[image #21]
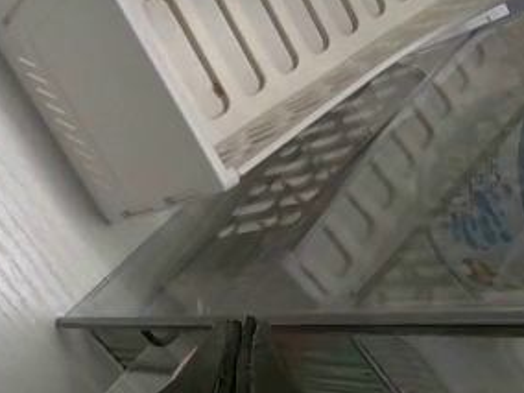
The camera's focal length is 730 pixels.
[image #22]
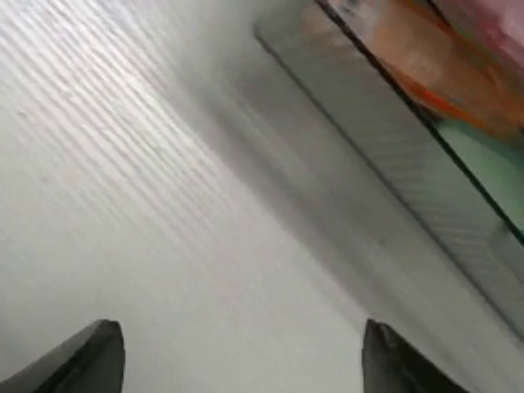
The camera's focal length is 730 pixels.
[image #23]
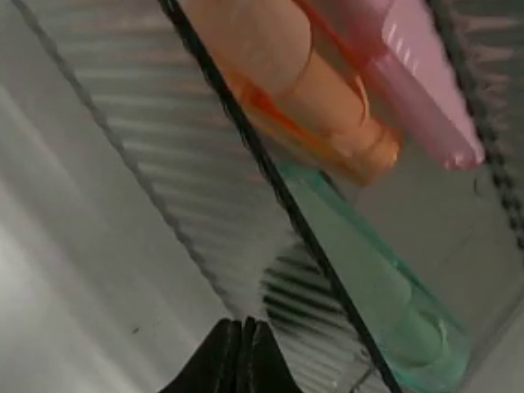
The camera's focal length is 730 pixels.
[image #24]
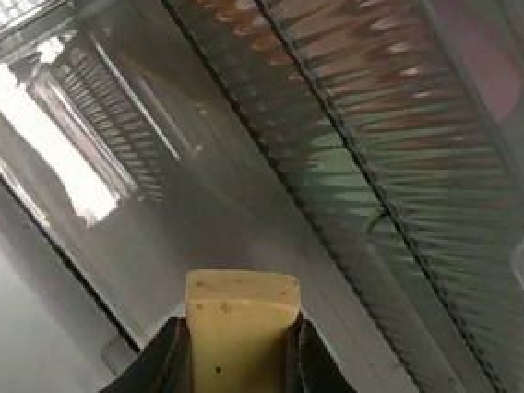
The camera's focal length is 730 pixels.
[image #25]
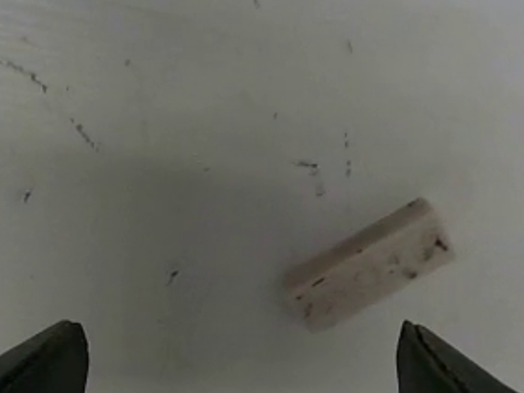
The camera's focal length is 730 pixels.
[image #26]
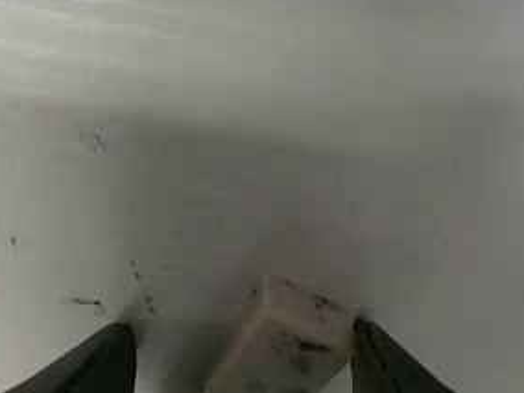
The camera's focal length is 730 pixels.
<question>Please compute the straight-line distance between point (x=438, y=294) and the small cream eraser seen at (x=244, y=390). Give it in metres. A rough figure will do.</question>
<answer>0.04 metres</answer>
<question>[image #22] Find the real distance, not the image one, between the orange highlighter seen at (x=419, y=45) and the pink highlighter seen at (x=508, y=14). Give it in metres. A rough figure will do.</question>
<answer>0.03 metres</answer>
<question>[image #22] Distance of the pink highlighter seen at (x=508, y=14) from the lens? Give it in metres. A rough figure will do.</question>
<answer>0.24 metres</answer>
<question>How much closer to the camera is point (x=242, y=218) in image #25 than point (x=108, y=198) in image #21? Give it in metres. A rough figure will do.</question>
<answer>0.05 metres</answer>
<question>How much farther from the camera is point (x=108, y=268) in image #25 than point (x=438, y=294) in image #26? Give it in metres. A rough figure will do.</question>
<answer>0.09 metres</answer>
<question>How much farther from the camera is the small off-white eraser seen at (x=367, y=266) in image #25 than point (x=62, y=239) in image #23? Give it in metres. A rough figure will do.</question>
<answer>0.03 metres</answer>
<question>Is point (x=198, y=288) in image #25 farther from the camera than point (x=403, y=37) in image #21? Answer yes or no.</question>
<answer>No</answer>
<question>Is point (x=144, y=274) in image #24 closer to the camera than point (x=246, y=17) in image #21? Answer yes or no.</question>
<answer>Yes</answer>
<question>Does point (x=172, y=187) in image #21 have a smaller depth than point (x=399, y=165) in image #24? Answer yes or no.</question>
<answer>No</answer>
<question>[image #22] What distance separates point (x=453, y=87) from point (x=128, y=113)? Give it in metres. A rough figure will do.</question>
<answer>0.12 metres</answer>
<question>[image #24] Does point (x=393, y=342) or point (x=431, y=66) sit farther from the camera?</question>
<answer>Point (x=393, y=342)</answer>
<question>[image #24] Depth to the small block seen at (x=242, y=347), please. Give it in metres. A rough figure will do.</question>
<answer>0.14 metres</answer>
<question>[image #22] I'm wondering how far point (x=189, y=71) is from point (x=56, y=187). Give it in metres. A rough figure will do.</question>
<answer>0.07 metres</answer>
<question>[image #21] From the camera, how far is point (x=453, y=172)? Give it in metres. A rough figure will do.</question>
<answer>0.22 metres</answer>
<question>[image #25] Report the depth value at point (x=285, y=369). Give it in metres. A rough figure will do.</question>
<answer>0.26 metres</answer>
